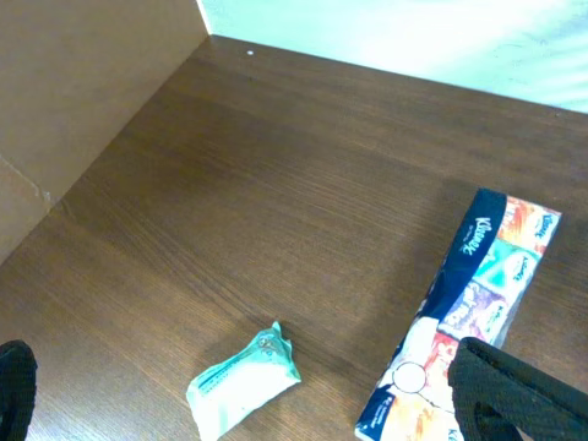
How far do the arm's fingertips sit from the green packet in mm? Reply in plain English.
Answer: Distance from the claw tips to the green packet is estimated at 301 millimeters.
